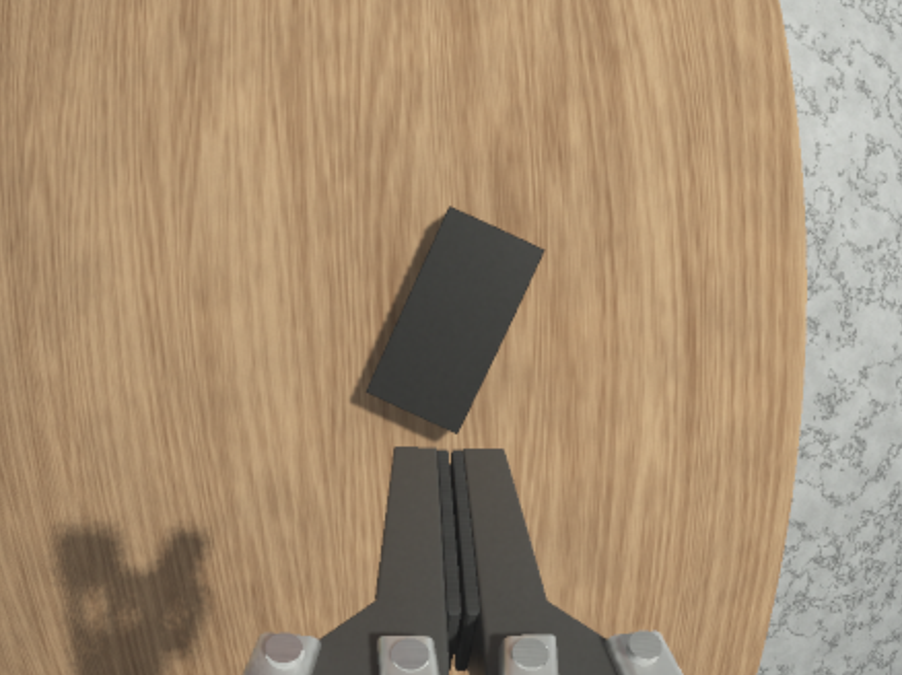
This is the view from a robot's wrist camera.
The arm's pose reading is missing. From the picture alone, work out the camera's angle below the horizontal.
83°
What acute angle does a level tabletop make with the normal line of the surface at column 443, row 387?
90°
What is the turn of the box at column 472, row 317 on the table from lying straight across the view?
65°
